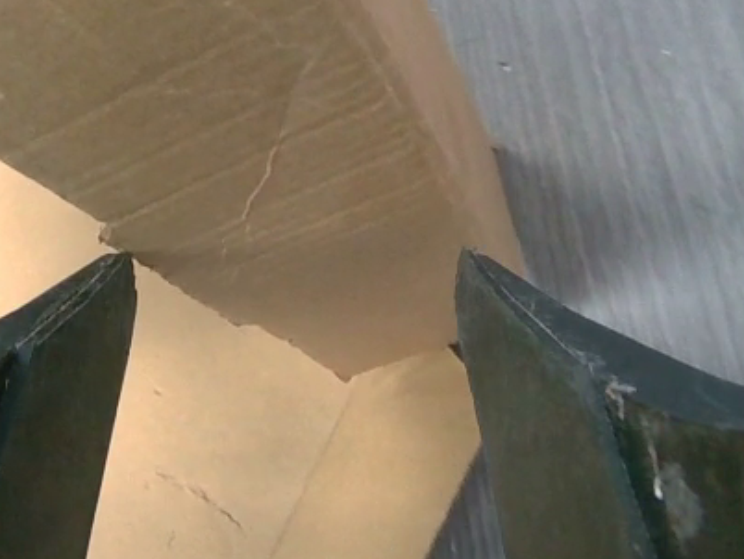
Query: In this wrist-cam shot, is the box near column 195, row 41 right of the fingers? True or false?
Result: false
